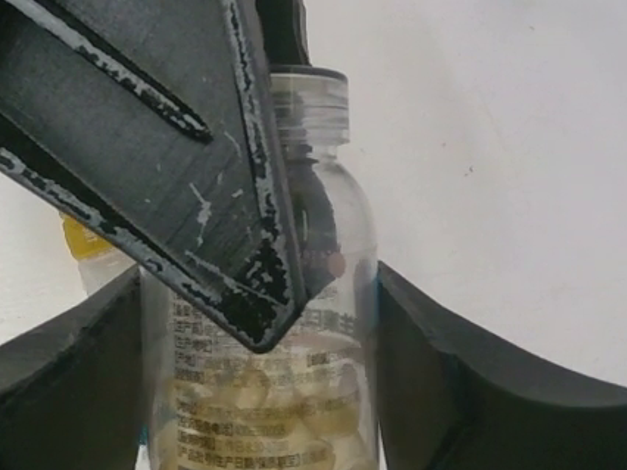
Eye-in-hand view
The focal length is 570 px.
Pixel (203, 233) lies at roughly 9.3 centimeters from the camera.
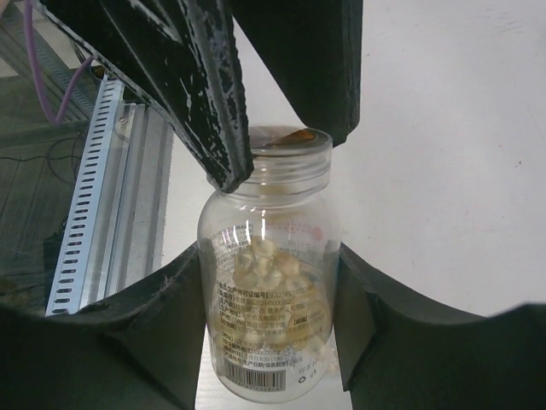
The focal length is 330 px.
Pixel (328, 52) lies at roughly 9.3 centimeters from the camera.
